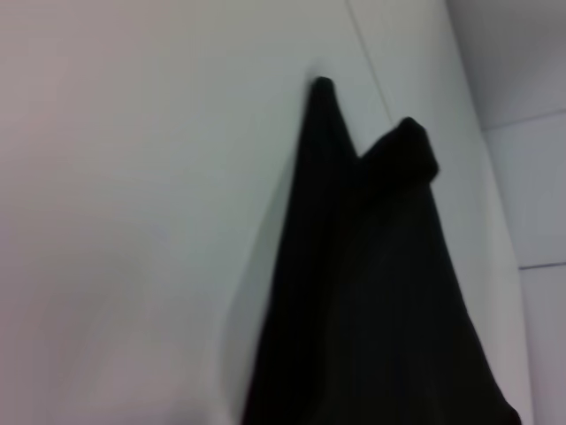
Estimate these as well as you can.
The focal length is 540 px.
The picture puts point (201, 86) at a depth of 21 cm.
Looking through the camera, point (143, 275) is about 17 cm away.
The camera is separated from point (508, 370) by 86 cm.
